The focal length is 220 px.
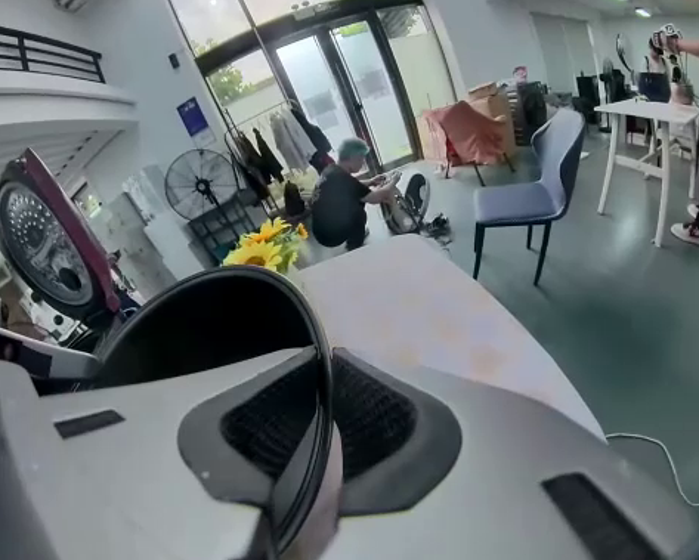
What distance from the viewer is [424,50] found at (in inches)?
92.07

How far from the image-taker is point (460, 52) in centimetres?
219.4

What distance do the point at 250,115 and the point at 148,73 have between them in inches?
63.69

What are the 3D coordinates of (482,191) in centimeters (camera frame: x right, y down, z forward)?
(75.1, -46.6, 109.1)

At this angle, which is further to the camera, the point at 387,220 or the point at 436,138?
the point at 436,138

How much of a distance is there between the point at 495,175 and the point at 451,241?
1.339 m

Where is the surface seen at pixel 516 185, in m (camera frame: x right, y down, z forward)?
(0.930, -0.479, 1.011)

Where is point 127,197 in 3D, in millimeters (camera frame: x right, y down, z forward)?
(-2935, -989, 1995)

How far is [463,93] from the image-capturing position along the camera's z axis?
2644 mm

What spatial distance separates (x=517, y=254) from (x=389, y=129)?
2.842m

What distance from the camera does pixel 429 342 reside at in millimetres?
292

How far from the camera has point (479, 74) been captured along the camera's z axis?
2.431m

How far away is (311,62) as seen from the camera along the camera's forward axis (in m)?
2.187

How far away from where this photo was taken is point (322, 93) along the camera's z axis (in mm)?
2480

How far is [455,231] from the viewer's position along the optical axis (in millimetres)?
1608

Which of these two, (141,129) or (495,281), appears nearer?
(495,281)

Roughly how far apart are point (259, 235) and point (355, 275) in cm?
20.1

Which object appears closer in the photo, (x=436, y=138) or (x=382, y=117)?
(x=436, y=138)

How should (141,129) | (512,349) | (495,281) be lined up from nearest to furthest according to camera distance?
(512,349) < (495,281) < (141,129)

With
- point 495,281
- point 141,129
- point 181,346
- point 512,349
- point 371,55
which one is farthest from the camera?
point 371,55

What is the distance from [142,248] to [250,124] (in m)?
2.266

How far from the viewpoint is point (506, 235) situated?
1.357 m

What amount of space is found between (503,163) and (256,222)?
3.413 meters
